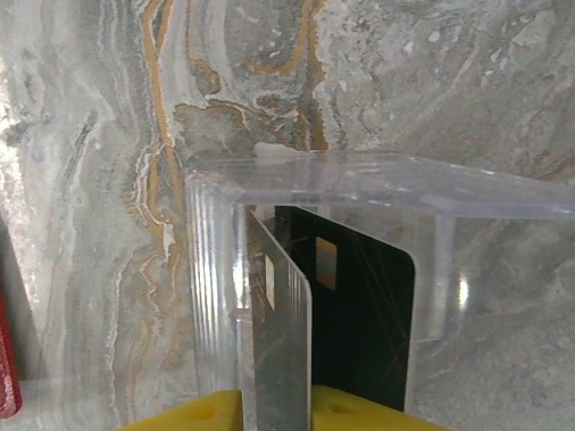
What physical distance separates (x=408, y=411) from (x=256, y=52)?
0.395 feet

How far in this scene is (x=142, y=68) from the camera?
11.7cm

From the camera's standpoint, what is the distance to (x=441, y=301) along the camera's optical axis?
13.6 cm

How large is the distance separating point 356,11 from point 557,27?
5.2 cm

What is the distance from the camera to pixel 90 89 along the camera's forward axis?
0.117 metres

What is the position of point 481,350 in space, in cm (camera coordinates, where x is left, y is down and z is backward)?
(-6.1, 4.3, -14.1)

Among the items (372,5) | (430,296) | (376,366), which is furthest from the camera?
(430,296)

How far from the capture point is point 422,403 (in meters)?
0.145

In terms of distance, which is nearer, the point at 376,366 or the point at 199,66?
the point at 376,366

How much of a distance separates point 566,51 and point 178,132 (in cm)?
10.4

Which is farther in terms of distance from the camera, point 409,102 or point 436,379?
point 436,379

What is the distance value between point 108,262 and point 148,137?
0.039 m

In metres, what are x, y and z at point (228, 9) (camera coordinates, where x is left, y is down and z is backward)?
(0.015, -0.052, -0.114)

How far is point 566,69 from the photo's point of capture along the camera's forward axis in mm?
121

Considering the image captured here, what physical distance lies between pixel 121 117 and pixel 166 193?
0.078ft

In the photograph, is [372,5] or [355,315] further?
[372,5]

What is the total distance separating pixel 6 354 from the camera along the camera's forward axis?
129 mm

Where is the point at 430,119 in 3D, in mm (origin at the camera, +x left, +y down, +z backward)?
(-38, -26, -123)

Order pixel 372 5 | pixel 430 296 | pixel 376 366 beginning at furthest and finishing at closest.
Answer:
pixel 430 296 → pixel 372 5 → pixel 376 366

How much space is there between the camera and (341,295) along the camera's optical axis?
0.097 metres

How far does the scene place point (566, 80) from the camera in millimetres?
122

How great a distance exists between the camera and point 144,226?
127 mm

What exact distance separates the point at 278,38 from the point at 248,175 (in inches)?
1.45
